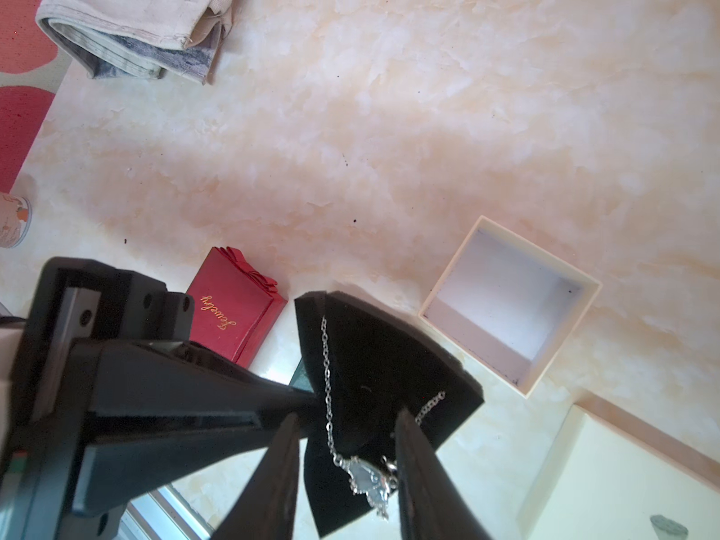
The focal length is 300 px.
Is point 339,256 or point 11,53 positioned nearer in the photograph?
point 339,256

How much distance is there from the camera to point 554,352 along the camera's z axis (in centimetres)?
21.1

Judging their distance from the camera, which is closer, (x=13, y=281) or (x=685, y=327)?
(x=685, y=327)

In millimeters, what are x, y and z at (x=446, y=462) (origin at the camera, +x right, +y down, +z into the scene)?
(64, 135, 236)

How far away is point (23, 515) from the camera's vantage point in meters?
0.08

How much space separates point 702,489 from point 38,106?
2.868ft

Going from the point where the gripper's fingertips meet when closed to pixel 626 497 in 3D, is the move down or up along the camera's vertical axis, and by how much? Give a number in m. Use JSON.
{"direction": "down", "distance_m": 0.087}

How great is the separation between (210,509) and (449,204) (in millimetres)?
338

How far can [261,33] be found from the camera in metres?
0.35

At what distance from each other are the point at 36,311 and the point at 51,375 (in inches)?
0.79

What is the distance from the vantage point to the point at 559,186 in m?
0.24

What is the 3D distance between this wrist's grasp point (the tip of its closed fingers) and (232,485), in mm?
254

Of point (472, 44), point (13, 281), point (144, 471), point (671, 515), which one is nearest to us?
point (144, 471)

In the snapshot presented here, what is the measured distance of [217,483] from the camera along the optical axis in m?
0.28

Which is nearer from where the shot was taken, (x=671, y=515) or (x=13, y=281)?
(x=671, y=515)

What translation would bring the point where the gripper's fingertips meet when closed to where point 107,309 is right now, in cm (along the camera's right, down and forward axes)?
(-8.8, -3.4, 0.9)

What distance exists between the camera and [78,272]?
0.10 metres

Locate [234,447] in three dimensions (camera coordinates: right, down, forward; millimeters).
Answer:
(-40, 52, 95)

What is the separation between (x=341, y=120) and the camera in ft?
0.99

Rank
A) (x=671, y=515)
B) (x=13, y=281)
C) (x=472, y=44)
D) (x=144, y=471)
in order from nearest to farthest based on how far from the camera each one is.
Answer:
(x=144, y=471) < (x=671, y=515) < (x=472, y=44) < (x=13, y=281)

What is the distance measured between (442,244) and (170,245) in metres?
0.30

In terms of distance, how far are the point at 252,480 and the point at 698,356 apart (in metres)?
0.28

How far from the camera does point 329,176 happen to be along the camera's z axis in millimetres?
296

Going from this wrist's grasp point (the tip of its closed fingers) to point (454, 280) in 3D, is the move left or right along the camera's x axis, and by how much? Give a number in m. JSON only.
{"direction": "right", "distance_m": 0.082}

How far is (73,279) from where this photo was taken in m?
0.10

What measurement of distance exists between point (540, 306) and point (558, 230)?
0.06 m

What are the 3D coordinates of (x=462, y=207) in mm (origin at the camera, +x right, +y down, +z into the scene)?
(86, -50, 259)
